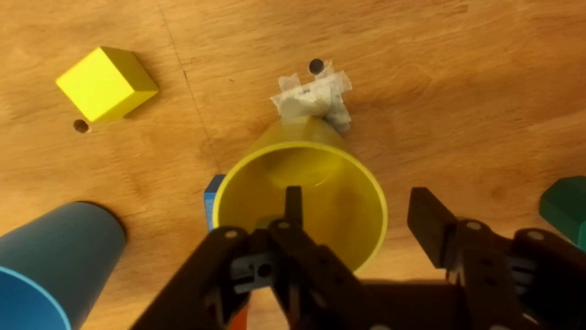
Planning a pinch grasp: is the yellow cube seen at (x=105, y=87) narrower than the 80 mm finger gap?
yes
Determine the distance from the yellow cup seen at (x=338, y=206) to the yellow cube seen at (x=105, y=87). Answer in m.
0.146 m
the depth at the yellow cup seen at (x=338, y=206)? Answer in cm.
19.9 cm
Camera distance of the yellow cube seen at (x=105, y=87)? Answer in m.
0.183 m
